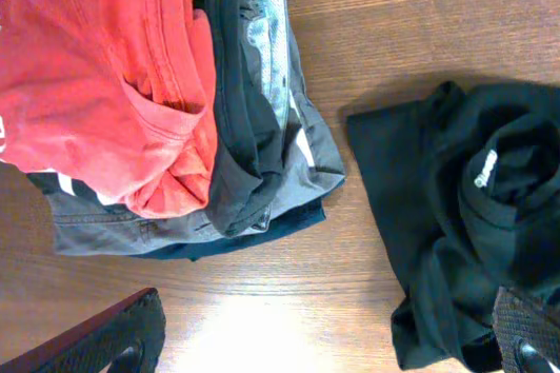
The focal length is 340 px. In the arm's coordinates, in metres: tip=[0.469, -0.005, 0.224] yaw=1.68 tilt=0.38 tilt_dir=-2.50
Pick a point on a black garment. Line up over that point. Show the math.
Black garment: pixel (514, 171)
Spot straight below the gripper: (379, 191)
Gap right in the picture ≈ 0.110 m
Gap up in the picture ≈ 0.022 m
Picture right, in the arm's axes = (cos(yaw), sin(yaw)) = (cos(1.68), sin(1.68)) = (-0.109, 0.994)
Picture up, in the arm's axes = (-sin(yaw), cos(yaw)) = (-0.994, -0.109)
Move = gap right × picture right + gap up × picture up = 0.110 × (-0.109, 0.994) + 0.022 × (-0.994, -0.109) = (-0.034, 0.107) m
Target = tip + move = (0.469, -0.005) + (-0.034, 0.107) = (0.435, 0.102) m
Length of the move = √((-0.034)² + 0.107²) = 0.112 m
Already lined up (within 0.02 m)? 0.112 ≥ 0.02, so no
